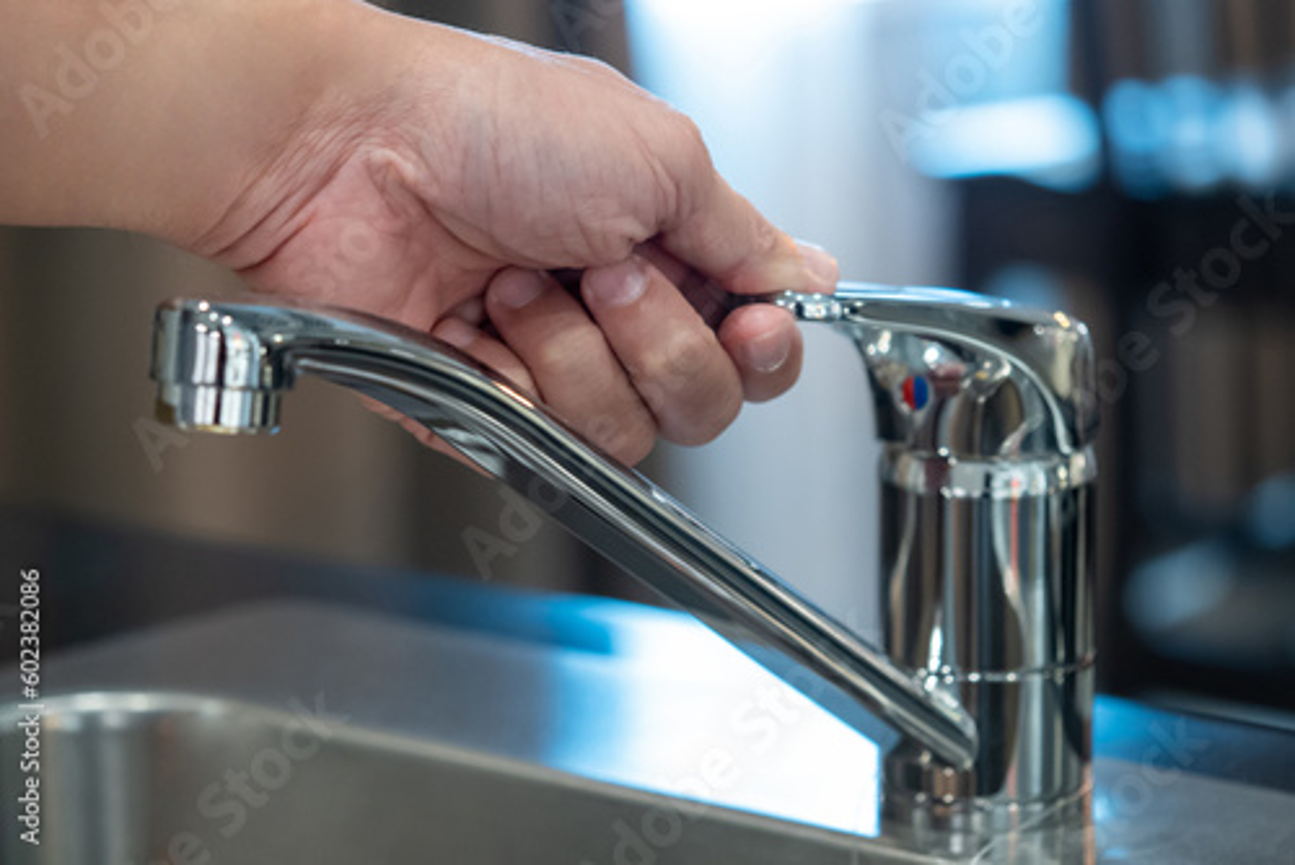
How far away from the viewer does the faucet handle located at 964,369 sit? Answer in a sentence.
In camera coordinates, the faucet handle located at 964,369 has a depth of 49.8 cm.
